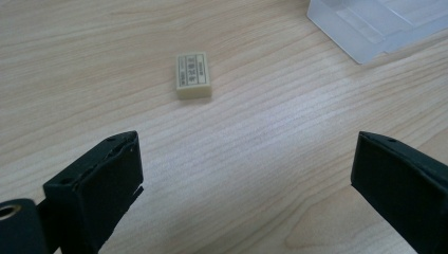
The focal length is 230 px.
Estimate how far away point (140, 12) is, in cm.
20.7
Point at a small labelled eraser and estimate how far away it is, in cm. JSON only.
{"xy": [193, 87], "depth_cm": 14.9}
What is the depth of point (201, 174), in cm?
13.3
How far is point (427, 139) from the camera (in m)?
0.14
